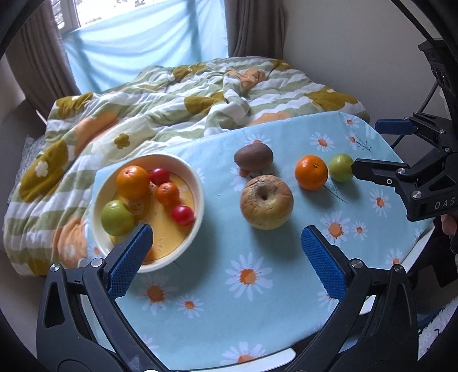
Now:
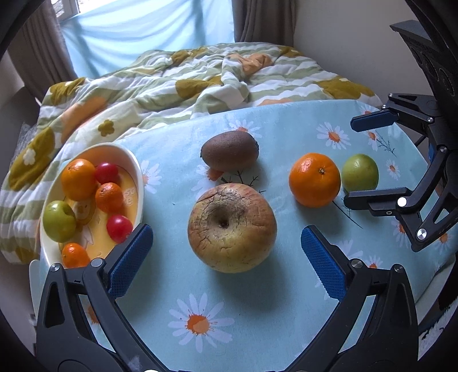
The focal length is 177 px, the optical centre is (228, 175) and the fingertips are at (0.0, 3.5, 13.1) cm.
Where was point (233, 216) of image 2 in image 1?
[270, 191]
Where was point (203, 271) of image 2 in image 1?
[247, 235]
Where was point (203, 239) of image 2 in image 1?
[255, 207]
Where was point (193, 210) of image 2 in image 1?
[244, 192]
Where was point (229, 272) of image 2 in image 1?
[269, 228]
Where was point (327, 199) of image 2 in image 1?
[320, 183]
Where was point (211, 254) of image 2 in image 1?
[261, 214]
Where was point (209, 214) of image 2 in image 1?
[256, 192]
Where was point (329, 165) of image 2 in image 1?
[320, 161]
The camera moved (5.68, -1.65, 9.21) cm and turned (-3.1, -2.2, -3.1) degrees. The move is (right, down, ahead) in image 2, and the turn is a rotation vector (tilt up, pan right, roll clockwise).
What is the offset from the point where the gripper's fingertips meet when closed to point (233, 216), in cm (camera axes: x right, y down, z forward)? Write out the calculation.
In image 1: (270, 191)
Lens distortion: too large to triangulate
Depth ≈ 12.1 cm
Right of the camera = (x − centre x) × depth ÷ focal length = (233 − 228) × 12.1 ÷ 177 = 0.3 cm
Down from the camera = (y − centre y) × depth ÷ focal length = (216 − 175) × 12.1 ÷ 177 = 2.8 cm
Offset = (right, down, depth) − fingertips = (0.3, 2.8, 12.1) − (0.0, 3.5, 13.1) = (0.3, -0.7, -1.0) cm
Between the fingers? yes
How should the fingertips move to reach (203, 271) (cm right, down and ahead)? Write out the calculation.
In image 1: (247, 235)
Lens distortion: too large to triangulate
Depth ≈ 15.3 cm
Right of the camera ≈ -2.4 cm
Down from the camera ≈ 9.3 cm
Offset = (right, down, depth) − fingertips = (-2.4, 9.3, 15.3) − (0.0, 3.5, 13.1) = (-2.4, 5.8, 2.2) cm
Between the fingers? no
